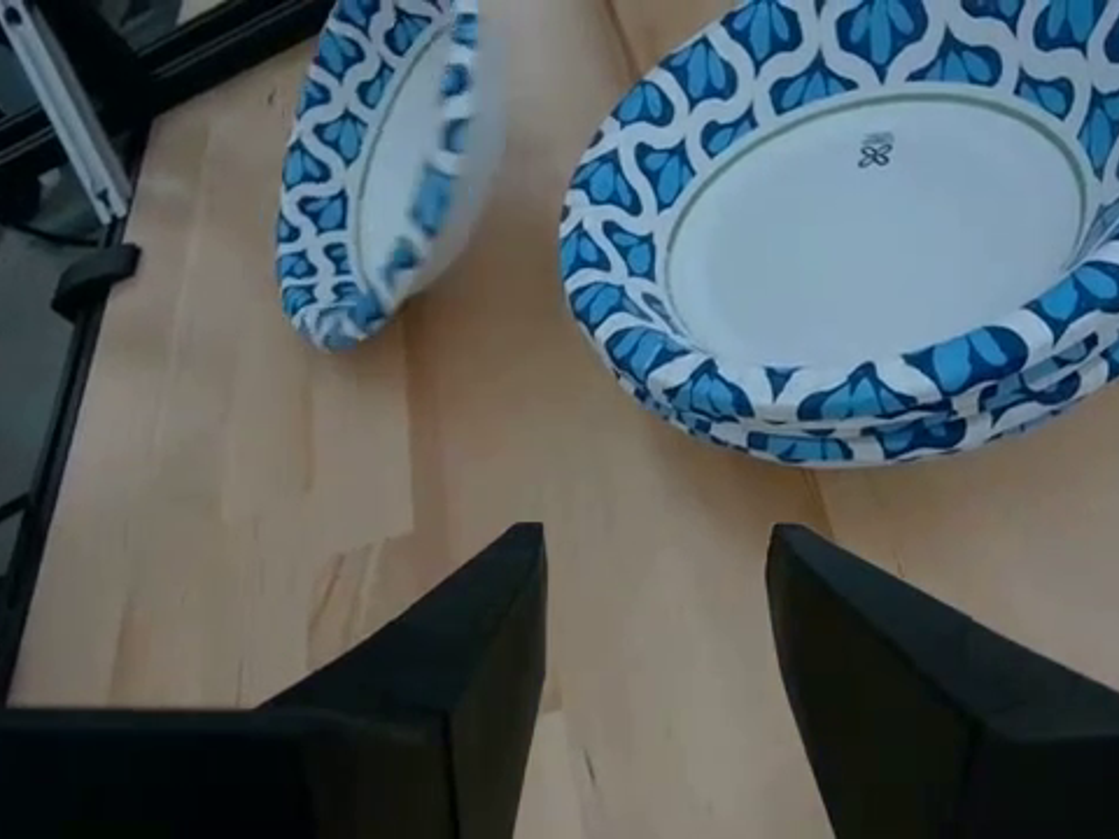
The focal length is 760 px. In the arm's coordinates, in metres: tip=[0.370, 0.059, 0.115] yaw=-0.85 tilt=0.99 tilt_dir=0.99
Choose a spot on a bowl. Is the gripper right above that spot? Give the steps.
Bowl: at (898, 185)
Spot straight below the gripper: (794, 723)
Error right in the picture ~ 0.065 m
Error up in the picture ~ 0.179 m
Picture right, in the arm's axes = (cos(yaw), sin(yaw)) = (cos(-0.85), sin(-0.85)) = (0.660, -0.751)
Picture up, in the arm's axes = (-sin(yaw), cos(yaw)) = (0.751, 0.660)
Move = error right * picture right + error up * picture up = 0.065 * (0.660, -0.751) + 0.179 * (0.751, 0.660) = (0.177, 0.069) m
Goal = tip + move = (0.370, 0.059) + (0.177, 0.069) = (0.547, 0.128) m
Length of the move = sqrt(0.177**2 + 0.069**2) = 0.190 m
Lined up (within 0.02 m)? 0.190 >= 0.02, so no
